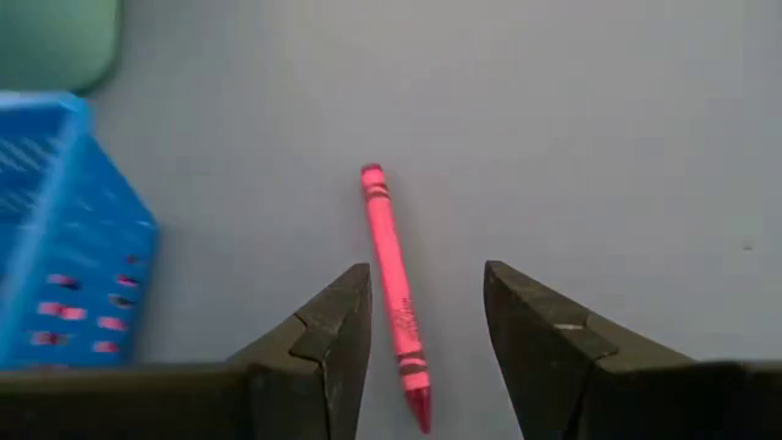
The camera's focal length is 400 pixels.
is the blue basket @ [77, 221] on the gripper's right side No.
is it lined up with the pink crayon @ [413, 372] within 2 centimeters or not No.
